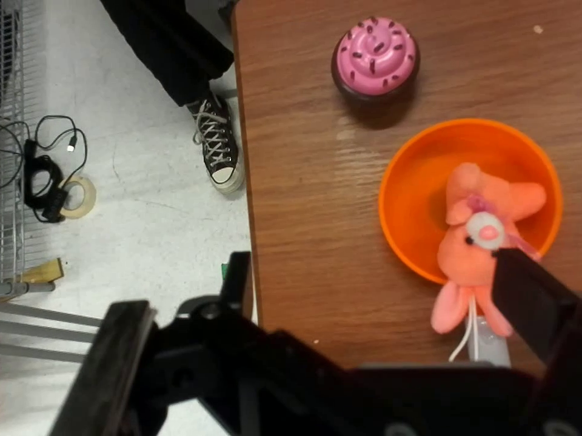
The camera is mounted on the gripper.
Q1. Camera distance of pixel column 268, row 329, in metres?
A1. 0.279 metres.

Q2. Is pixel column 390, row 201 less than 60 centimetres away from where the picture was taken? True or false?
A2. True.

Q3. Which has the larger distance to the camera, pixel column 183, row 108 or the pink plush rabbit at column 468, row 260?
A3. Pixel column 183, row 108.

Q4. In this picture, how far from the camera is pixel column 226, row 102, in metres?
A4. 1.082 metres.

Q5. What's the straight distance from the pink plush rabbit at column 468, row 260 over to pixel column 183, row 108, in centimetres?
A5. 106.9 centimetres.

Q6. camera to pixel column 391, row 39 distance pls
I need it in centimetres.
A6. 23.7 centimetres.

